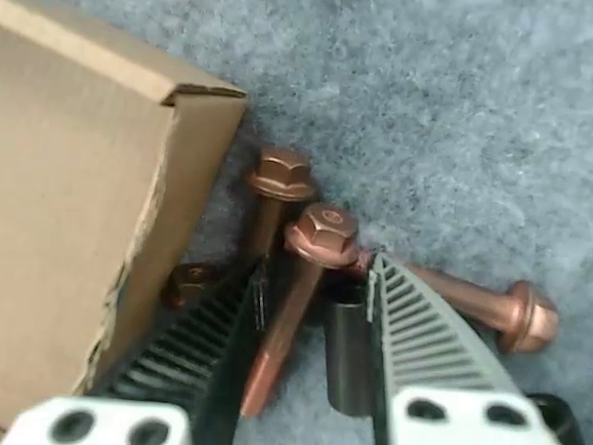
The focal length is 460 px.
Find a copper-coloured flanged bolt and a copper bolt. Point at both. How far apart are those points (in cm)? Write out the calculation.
Copper-coloured flanged bolt: at (186, 281), depth ≈ 13.6 cm
Copper bolt: at (323, 235), depth ≈ 11.5 cm
Offset in the image plane ≈ 4.2 cm
Depth offset = 13.6 - 11.5 = 2.1 cm
Total distance = √(offset in the image plane² + depth offset²) = √(4.2² + 2.1²) = 4.7 cm
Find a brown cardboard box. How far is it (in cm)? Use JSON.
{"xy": [100, 136], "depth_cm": 14.1}
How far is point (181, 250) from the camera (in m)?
0.14
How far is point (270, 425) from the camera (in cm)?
15.4
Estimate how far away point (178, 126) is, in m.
0.09
